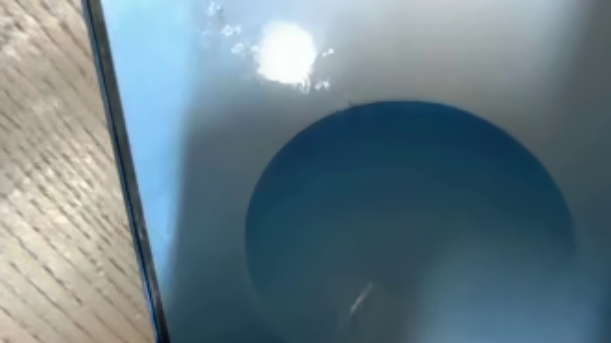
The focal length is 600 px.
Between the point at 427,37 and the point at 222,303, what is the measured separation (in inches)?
1.82

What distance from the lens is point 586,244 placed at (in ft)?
0.247

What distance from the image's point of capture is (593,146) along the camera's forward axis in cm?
7.1

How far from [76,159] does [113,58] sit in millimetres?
107

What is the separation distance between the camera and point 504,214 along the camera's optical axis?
7.6 centimetres

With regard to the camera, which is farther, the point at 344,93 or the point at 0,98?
the point at 0,98

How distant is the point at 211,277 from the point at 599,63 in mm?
59

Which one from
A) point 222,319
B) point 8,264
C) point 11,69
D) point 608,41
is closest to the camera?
point 608,41

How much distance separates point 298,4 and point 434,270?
38 millimetres

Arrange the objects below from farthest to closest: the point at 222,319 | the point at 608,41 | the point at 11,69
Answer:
1. the point at 11,69
2. the point at 222,319
3. the point at 608,41

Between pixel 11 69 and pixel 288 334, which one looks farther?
pixel 11 69

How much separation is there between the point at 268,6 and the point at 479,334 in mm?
52

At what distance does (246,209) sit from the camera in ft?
0.270

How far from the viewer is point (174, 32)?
0.253 ft

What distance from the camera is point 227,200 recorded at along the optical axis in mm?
82

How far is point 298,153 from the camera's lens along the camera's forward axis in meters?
0.079

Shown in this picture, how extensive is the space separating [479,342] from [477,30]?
43mm

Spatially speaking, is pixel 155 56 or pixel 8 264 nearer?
pixel 155 56

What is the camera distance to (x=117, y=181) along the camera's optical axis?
18.2cm

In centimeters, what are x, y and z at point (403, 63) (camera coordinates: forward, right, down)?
(7.3, 1.2, -1.3)

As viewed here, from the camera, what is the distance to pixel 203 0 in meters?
0.075

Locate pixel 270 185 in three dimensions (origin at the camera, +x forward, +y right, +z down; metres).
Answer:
(0.081, -0.004, 0.002)

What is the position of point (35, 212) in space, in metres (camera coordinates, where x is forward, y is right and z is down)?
(0.189, -0.076, 0.012)
